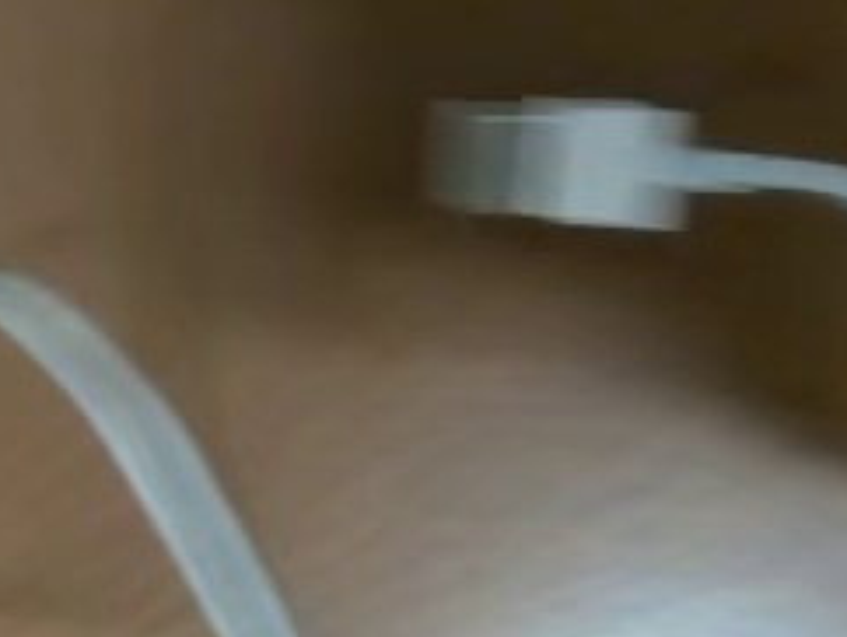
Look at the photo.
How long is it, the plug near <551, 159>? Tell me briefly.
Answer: Looks like 2.9 cm.
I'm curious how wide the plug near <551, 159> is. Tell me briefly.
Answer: About 1.4 cm across.
